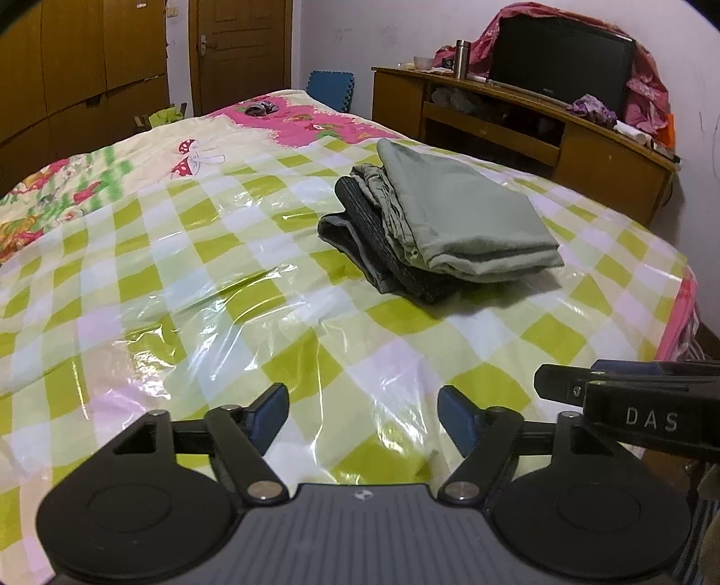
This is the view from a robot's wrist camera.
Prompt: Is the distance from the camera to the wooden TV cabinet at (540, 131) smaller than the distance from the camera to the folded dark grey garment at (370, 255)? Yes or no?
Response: no

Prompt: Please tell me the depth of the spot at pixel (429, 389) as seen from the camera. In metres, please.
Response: I'd estimate 0.231m.

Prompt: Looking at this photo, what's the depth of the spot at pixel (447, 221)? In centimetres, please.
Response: Maybe 32.4cm.

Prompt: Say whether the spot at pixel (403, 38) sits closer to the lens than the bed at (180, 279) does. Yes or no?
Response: no

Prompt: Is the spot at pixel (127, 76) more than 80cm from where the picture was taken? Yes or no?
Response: yes

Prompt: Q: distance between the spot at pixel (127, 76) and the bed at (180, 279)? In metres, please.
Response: Somewhere around 2.079m.

